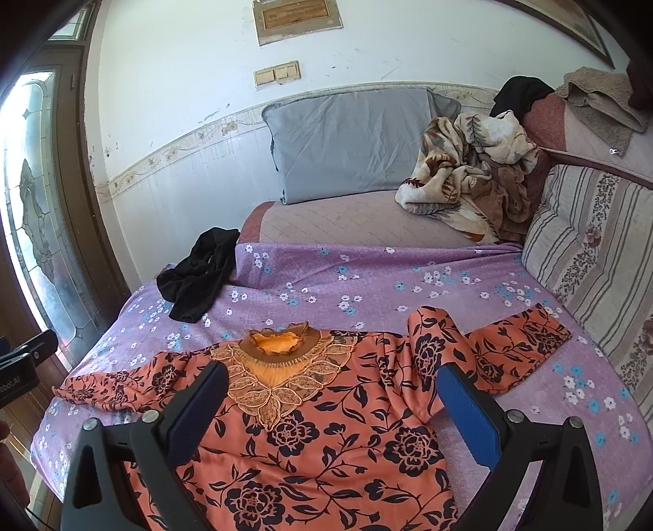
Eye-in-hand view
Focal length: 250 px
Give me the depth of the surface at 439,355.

293 millimeters.

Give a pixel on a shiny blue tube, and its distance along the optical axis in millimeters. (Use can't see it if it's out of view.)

can't see it

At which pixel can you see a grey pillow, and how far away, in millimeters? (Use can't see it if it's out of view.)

350,138, 670 millimeters

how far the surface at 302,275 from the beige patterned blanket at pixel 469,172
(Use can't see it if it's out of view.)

559 millimeters.

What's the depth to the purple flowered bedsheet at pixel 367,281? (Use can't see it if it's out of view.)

600 millimeters.

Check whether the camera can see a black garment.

Yes.

